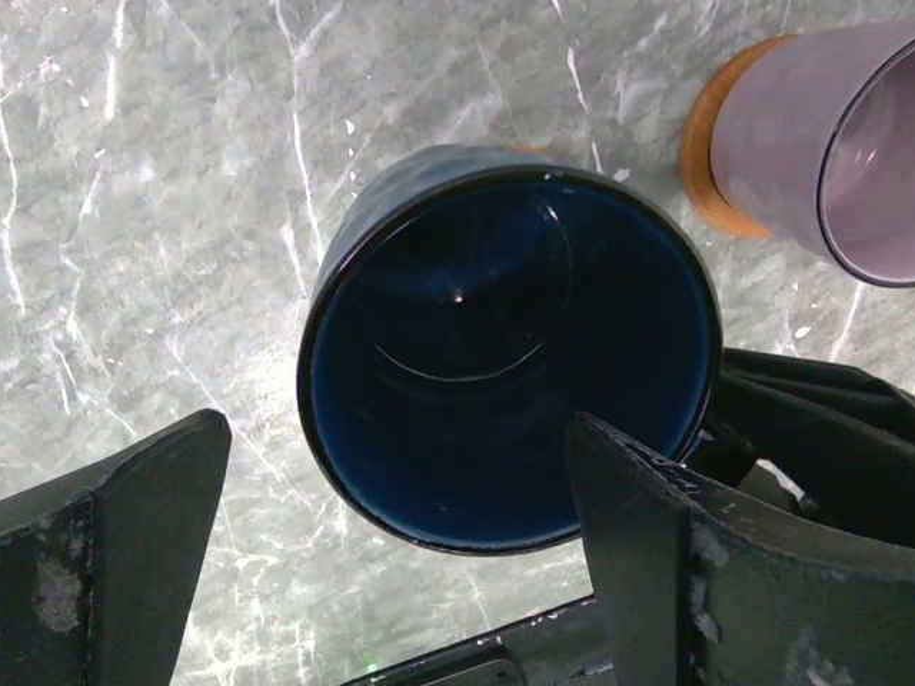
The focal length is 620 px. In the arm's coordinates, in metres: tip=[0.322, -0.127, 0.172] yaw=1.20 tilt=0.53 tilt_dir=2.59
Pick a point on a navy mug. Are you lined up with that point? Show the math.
Navy mug: pixel (515, 310)
Where the gripper would land: (385, 361)
Offset right in the picture: about 0.043 m
Offset up in the picture: about 0.009 m
Picture right, in the arm's axes = (cos(yaw), sin(yaw)) = (cos(1.20), sin(1.20)) = (0.362, 0.932)
Picture up, in the arm's axes = (-sin(yaw), cos(yaw)) = (-0.932, 0.362)
Move = offset right * picture right + offset up * picture up = 0.043 * (0.362, 0.932) + 0.009 * (-0.932, 0.362) = (0.007, 0.043) m
Target = tip + move = (0.322, -0.127) + (0.007, 0.043) = (0.329, -0.084) m
Distance to move = sqrt(0.007^2 + 0.043^2) = 0.044 m
Lined up (within 0.02 m)? 0.044 >= 0.02, so no
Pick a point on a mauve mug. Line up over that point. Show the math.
Mauve mug: pixel (868, 136)
Where the gripper would land: (385, 361)
Offset right in the picture: about 0.224 m
Offset up in the picture: about 0.060 m
Picture right, in the arm's axes = (cos(yaw), sin(yaw)) = (cos(1.20), sin(1.20)) = (0.362, 0.932)
Picture up, in the arm's axes = (-sin(yaw), cos(yaw)) = (-0.932, 0.362)
Move = offset right * picture right + offset up * picture up = 0.224 * (0.362, 0.932) + 0.060 * (-0.932, 0.362) = (0.025, 0.230) m
Target = tip + move = (0.322, -0.127) + (0.025, 0.230) = (0.347, 0.103) m
Distance to move = sqrt(0.025^2 + 0.230^2) = 0.231 m
Already lined up (within 0.02 m)? 0.231 >= 0.02, so no
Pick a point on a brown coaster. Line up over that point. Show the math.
Brown coaster: pixel (725, 217)
Where the gripper would land: (385, 361)
Offset right in the picture: about 0.171 m
Offset up in the picture: about 0.022 m
Picture right, in the arm's axes = (cos(yaw), sin(yaw)) = (cos(1.20), sin(1.20)) = (0.362, 0.932)
Picture up, in the arm's axes = (-sin(yaw), cos(yaw)) = (-0.932, 0.362)
Move = offset right * picture right + offset up * picture up = 0.171 * (0.362, 0.932) + 0.022 * (-0.932, 0.362) = (0.041, 0.167) m
Target = tip + move = (0.322, -0.127) + (0.041, 0.167) = (0.363, 0.040) m
Distance to move = sqrt(0.041^2 + 0.167^2) = 0.172 m
Already lined up (within 0.02 m)? 0.172 >= 0.02, so no
